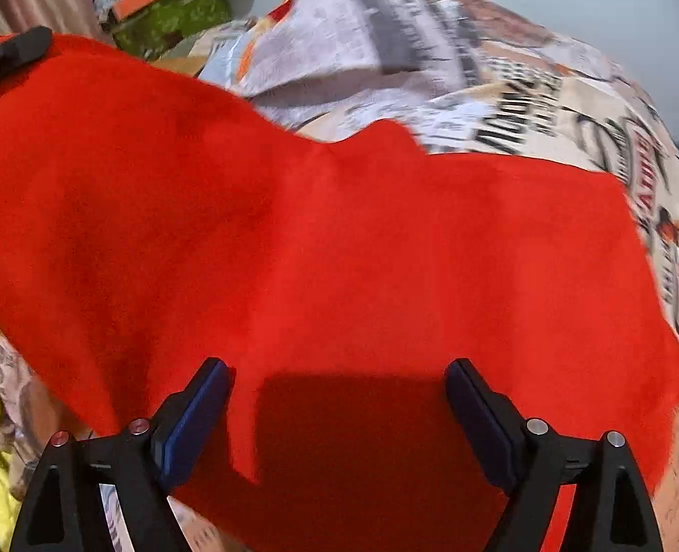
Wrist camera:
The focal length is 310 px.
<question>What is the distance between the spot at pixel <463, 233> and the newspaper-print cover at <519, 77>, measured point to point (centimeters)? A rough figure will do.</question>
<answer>31</answer>
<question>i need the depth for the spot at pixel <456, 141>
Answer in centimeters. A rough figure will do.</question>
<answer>22</answer>
